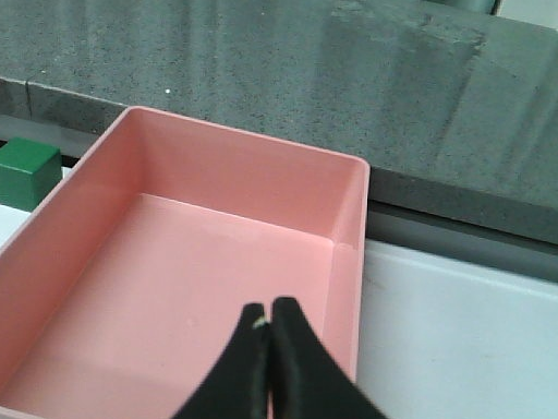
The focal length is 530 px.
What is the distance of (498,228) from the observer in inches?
20.50

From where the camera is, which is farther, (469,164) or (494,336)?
(469,164)

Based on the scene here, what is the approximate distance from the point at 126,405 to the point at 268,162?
0.24 m

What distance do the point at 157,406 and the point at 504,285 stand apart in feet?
1.17

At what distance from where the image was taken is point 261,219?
55.2 cm

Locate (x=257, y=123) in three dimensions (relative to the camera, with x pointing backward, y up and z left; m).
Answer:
(-0.531, 0.086, 0.021)

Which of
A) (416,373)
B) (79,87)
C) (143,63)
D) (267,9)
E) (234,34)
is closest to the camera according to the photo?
(416,373)

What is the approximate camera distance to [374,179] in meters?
0.51

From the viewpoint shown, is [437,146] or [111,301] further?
[437,146]

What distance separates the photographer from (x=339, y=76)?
0.66m

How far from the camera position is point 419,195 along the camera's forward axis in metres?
0.51

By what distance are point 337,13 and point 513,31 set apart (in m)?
0.32

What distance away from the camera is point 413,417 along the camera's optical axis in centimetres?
41.0

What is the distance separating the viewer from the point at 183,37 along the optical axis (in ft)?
2.21

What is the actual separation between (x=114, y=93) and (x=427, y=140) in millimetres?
324

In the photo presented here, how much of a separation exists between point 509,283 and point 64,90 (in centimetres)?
48.2

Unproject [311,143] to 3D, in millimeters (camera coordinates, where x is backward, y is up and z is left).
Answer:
(-520, 65, -31)

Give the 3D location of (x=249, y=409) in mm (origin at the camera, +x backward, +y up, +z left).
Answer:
(-74, -27, 4)

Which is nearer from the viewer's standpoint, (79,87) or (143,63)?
(79,87)

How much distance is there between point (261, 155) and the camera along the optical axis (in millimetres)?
506

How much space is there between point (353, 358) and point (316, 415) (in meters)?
0.26

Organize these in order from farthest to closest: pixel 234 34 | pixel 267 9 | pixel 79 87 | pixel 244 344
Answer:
pixel 267 9 > pixel 234 34 > pixel 79 87 > pixel 244 344

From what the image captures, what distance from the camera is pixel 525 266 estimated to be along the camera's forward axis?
55.0 cm
